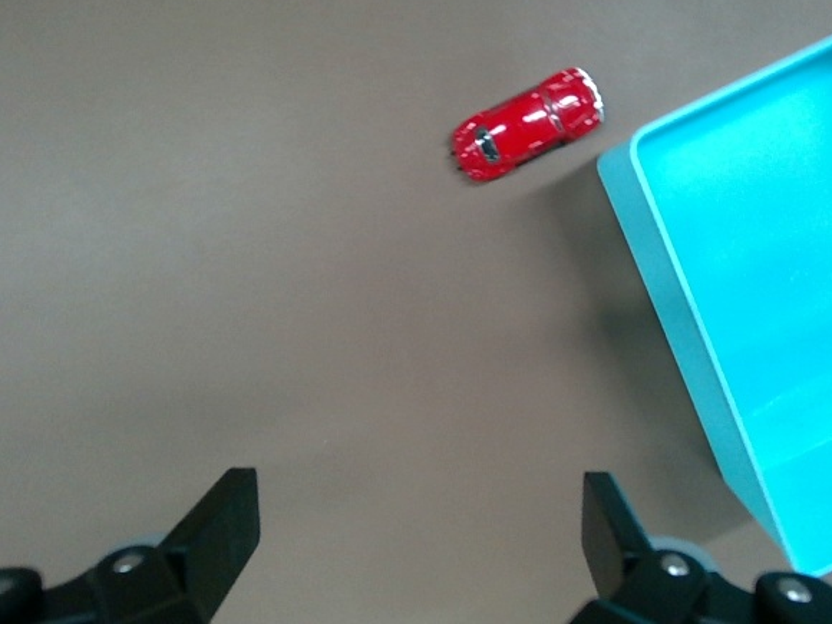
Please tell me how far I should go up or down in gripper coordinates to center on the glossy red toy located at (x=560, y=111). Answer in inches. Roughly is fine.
6 inches up
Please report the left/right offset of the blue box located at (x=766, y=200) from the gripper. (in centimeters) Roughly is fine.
25 centimeters right
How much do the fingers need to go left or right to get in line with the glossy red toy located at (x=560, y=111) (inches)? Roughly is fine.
3 inches right
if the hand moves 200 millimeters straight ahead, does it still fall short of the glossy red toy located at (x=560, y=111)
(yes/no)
Yes
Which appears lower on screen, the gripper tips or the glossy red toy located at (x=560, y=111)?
The gripper tips
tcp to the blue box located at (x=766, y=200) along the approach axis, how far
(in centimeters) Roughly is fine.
27 centimeters
